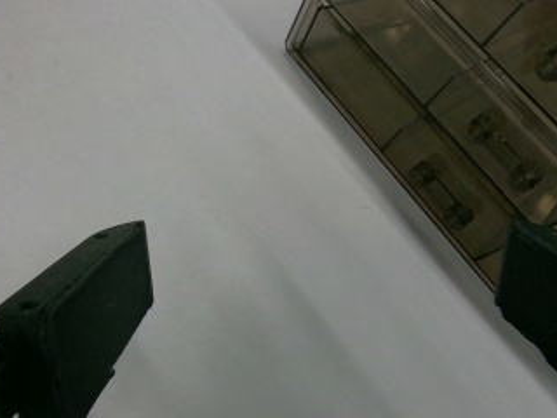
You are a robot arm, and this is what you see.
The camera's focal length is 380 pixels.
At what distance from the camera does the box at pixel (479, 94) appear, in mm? 148
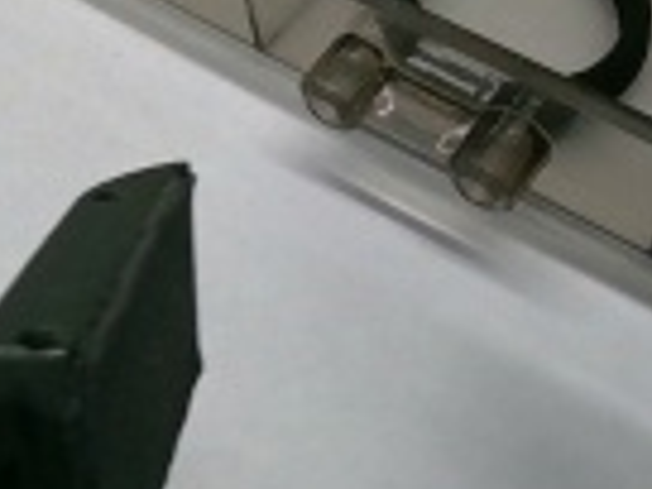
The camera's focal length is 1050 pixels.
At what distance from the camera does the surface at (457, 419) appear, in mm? 140
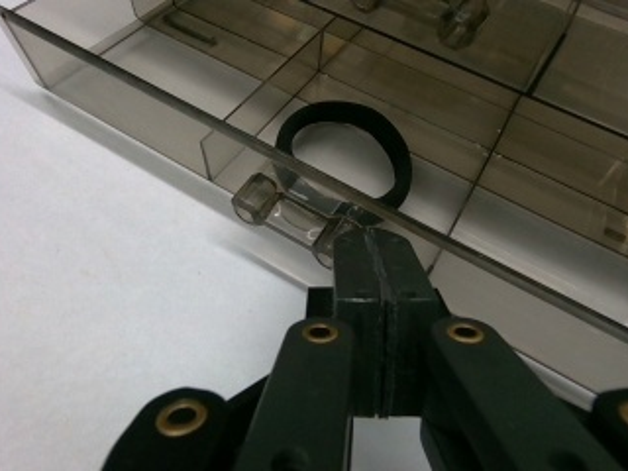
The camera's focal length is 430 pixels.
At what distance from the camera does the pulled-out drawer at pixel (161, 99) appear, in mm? 102
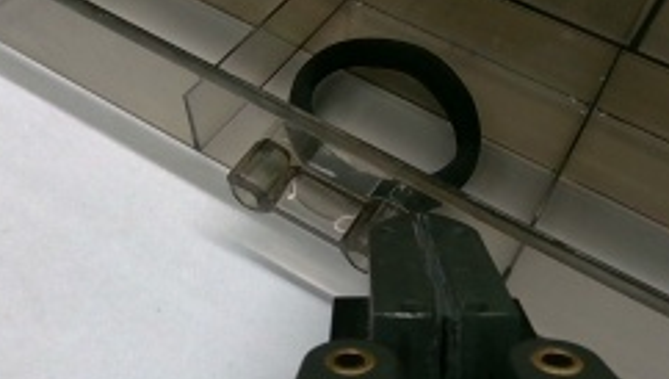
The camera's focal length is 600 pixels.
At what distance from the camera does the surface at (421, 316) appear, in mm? 71
